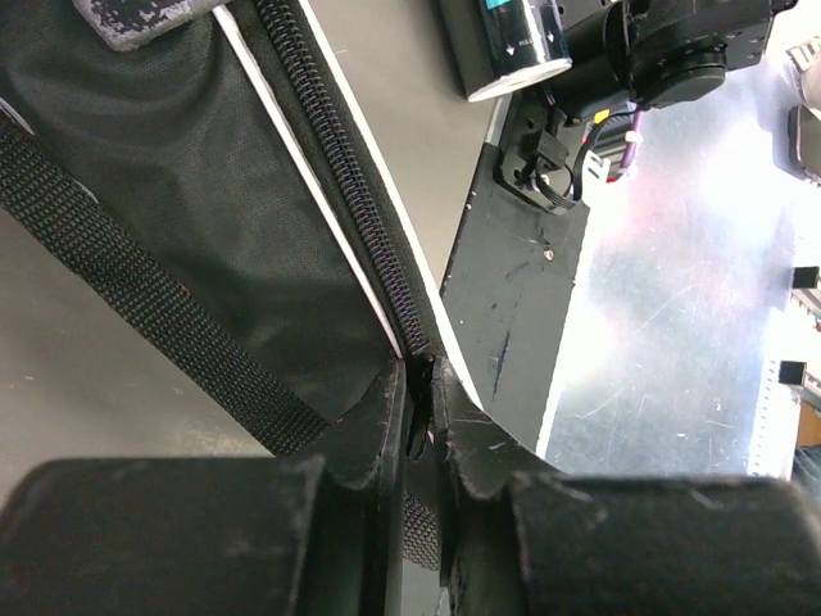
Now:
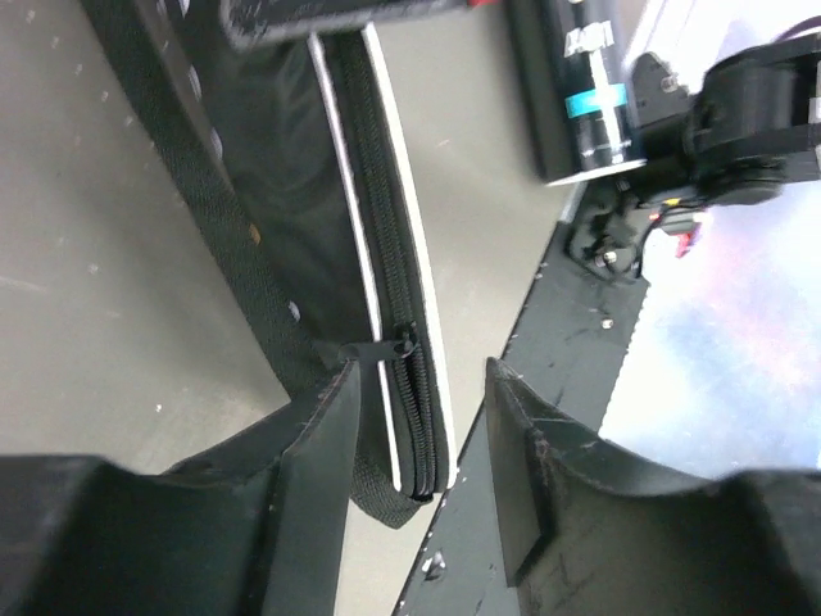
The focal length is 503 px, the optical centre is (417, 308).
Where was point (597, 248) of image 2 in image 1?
[529, 171]
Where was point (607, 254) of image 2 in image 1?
[541, 177]
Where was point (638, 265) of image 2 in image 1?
[574, 188]
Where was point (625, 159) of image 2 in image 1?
[550, 57]
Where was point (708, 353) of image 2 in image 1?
[653, 280]
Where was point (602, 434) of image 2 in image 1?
[555, 376]
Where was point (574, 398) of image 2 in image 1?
[522, 340]
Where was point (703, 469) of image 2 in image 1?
[658, 401]
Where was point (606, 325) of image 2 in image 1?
[548, 256]
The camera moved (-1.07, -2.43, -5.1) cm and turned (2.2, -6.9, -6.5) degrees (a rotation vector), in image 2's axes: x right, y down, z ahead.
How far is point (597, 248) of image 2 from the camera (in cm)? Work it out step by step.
In image 1: (529, 171)
Lens distortion: small
Corrected for the turn = (529, 171) rotated by (-2.2, 6.9, 6.5) degrees = (608, 204)
Disparity in y = 204 - 248 = -44 px
Pixels from centre = 204 - 308 = -104 px
Depth = (focal length × move down - pixels from centre × move ahead) / disparity = (503 × (-2.43) - (-104) × (-5.1)) / (-44) = (-1222.29 - 530.4) / (-44) = -1752.69 / (-44) = 39.8 cm
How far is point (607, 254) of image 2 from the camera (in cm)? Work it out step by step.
In image 1: (541, 177)
Lens distortion: small
Corrected for the turn = (541, 177) rotated by (-2.2, 6.9, 6.5) degrees = (620, 211)
Disparity in y = 211 - 254 = -43 px
Pixels from centre = 211 - 308 = -97 px
Depth = (focal length × move down - pixels from centre × move ahead) / disparity = (503 × (-2.43) - (-97) × (-5.1)) / (-43) = (-1222.29 - 494.7) / (-43) = -1716.99 / (-43) = 39.9 cm
